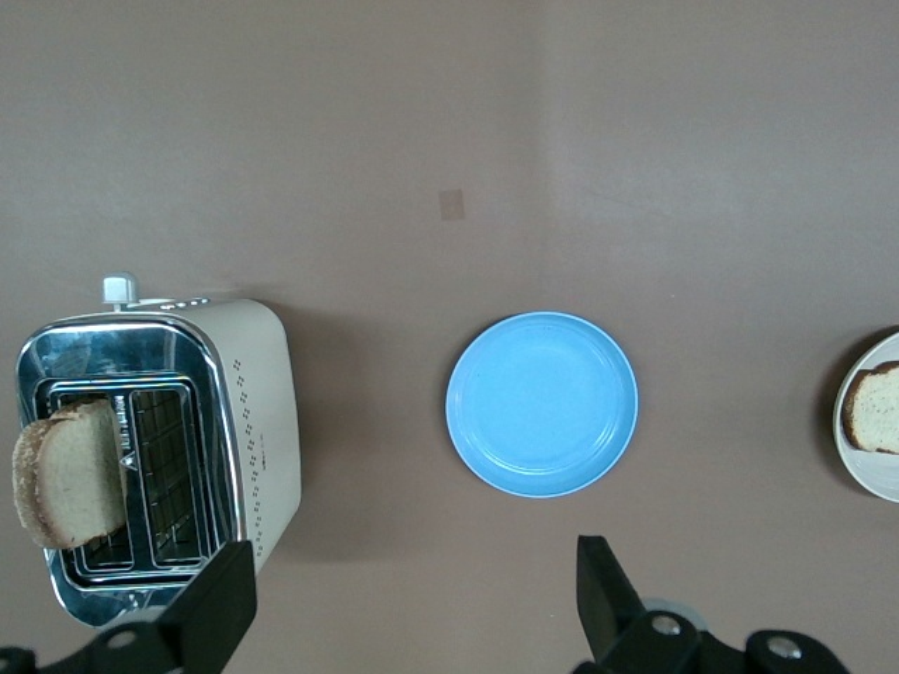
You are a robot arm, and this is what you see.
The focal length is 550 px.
Figure out the distance from the fingertips to the blue plate at 541,405. Roughly is fine. Say it as you would aloud.
Answer:
four hundred twenty-four millimetres
Euclidean distance, fingertips → the toaster at 260,407? Roughly is fine. Say it as you would aloud.
Answer:
three hundred thirty-one millimetres
